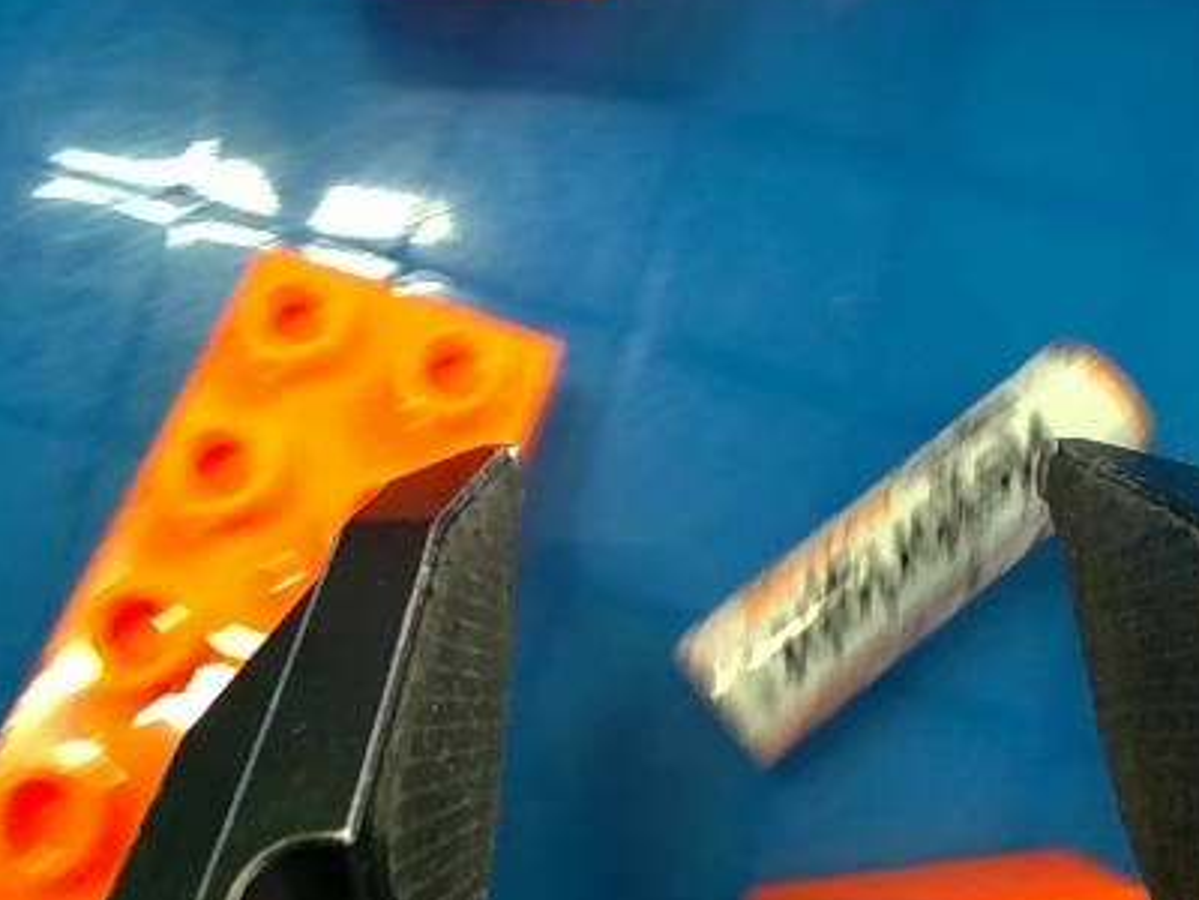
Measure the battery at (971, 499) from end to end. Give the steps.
Physical size ≈ 5.2 cm
Edges: (715, 710), (1122, 375)
Size in the image = sqrt((1122 - 715)^2 + (710 - 375)^2) = 527 px
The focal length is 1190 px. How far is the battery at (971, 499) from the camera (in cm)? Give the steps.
Depth = focal length * physical size / size in the image = 1190 * 5.2 / 527 = 11.7 cm
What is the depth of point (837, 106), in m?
0.132
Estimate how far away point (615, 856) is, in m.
0.112
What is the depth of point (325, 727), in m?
0.066
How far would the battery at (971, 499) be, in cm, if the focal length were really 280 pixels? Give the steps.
Depth = focal length * physical size / size in the image = 280 * 5.2 / 527 = 2.8 cm
